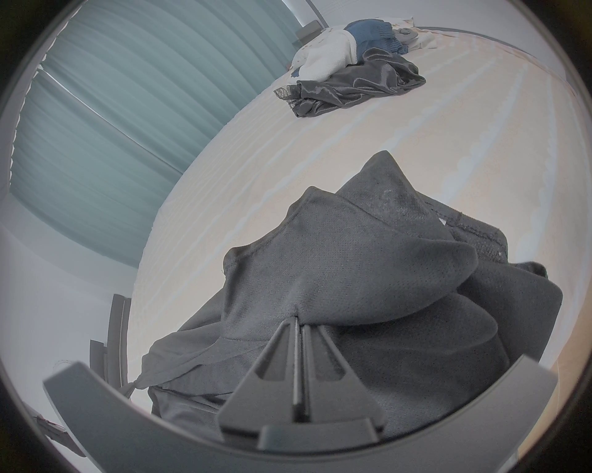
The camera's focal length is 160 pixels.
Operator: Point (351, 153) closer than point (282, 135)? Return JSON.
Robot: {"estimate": true}
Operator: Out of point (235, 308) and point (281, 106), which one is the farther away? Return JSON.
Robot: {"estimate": "point (281, 106)"}
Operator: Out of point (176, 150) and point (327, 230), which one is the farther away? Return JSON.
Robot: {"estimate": "point (176, 150)"}
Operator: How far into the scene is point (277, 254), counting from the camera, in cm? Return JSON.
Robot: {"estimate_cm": 14.3}
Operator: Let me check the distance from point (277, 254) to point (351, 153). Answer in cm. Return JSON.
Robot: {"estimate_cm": 14.0}
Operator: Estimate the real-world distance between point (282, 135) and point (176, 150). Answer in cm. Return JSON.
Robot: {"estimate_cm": 141.4}
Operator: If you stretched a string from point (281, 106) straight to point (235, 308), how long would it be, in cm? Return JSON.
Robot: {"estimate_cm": 52.7}
